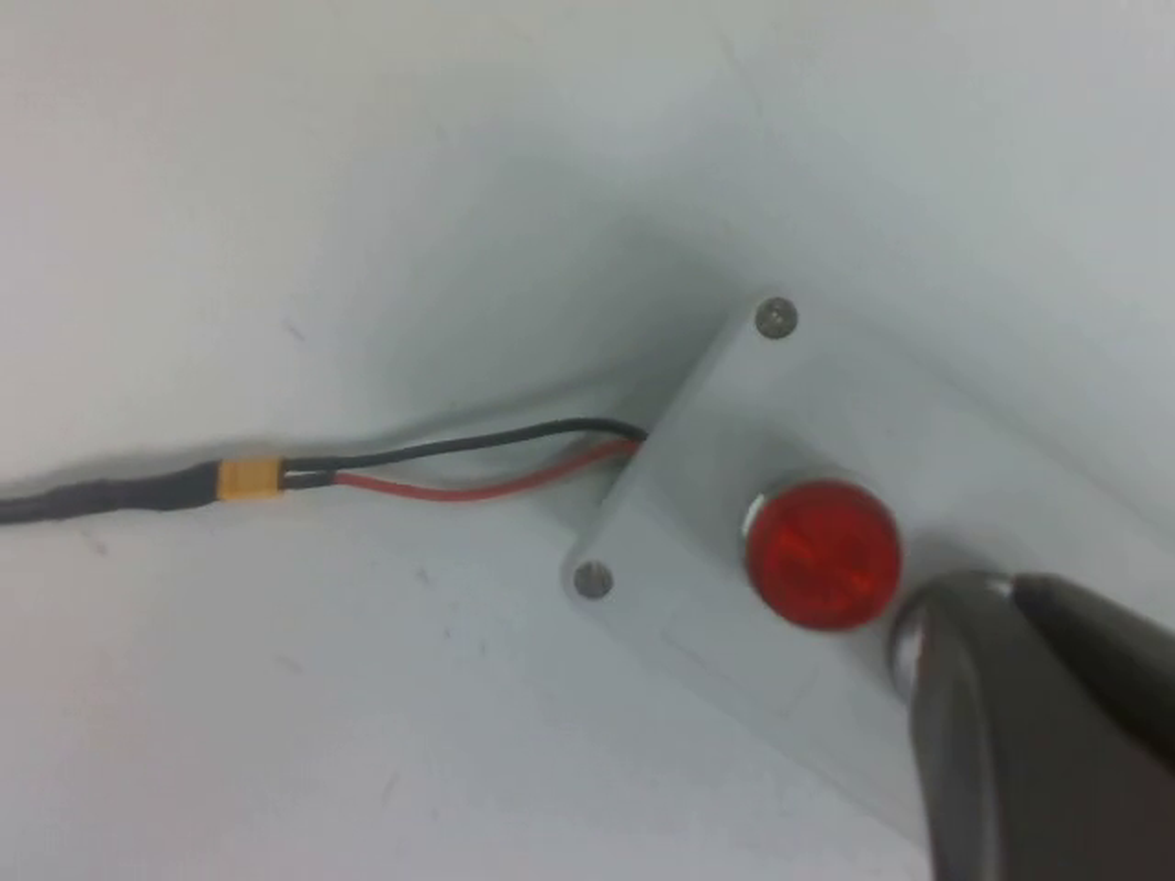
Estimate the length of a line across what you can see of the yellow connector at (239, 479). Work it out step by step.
True span ≈ 1.7 cm
Opposite edges: (217, 479), (279, 479)
Apparent span = 279 - 217 = 62 px
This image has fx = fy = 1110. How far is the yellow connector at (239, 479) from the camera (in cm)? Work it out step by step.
Distance = focal length * true span / apparent span = 1110 * 1.7 / 62 = 30.4 cm
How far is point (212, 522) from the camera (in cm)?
29.6
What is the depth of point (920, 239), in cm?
26.6
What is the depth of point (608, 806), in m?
0.288
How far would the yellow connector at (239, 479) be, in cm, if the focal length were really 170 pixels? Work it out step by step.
Distance = focal length * true span / apparent span = 170 * 1.7 / 62 = 4.7 cm
